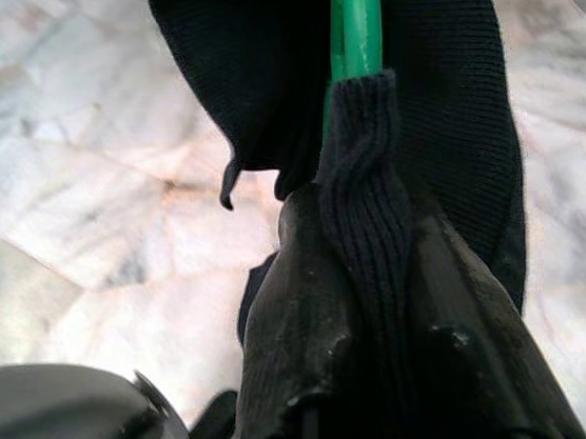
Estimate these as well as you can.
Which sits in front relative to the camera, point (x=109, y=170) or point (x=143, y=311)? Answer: point (x=143, y=311)
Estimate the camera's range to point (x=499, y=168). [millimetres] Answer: 94 mm
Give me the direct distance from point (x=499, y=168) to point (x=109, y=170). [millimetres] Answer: 1159 mm
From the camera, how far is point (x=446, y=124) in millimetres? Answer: 97 mm
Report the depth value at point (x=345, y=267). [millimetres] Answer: 61 mm
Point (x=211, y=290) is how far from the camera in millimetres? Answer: 890 mm
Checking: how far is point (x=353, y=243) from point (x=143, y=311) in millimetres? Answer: 914 mm
